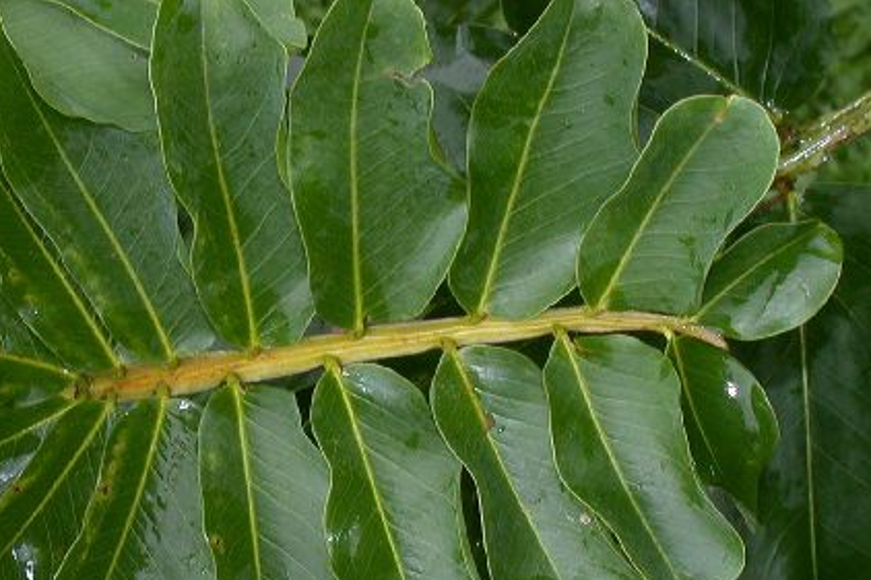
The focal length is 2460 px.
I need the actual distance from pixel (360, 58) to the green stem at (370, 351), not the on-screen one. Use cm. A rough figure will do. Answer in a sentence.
distance from pixel (360, 58) to the green stem at (370, 351) is roughly 13 centimeters

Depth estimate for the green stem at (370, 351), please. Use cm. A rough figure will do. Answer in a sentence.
The camera is separated from the green stem at (370, 351) by 104 centimeters.

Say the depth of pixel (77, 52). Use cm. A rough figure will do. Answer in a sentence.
The range from the camera to pixel (77, 52) is 105 centimeters.

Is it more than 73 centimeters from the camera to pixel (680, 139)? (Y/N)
Y

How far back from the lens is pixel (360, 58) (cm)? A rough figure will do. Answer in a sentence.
The photo places pixel (360, 58) at a depth of 98 centimeters.

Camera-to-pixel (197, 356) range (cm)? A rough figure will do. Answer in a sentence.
From the viewpoint of this photo, pixel (197, 356) is 107 centimeters away.

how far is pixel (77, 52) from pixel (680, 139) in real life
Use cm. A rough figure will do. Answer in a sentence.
The real-world distance between pixel (680, 139) and pixel (77, 52) is approximately 26 centimeters.

